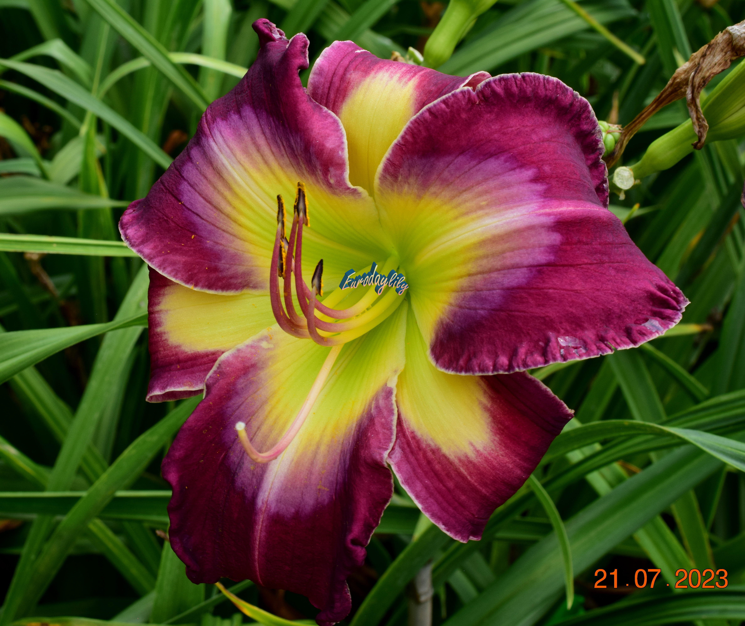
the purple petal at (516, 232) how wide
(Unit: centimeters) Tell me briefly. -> Approximately 7.6 centimeters.
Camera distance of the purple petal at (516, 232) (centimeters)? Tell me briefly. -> It's roughly 22.2 centimeters from the lens.
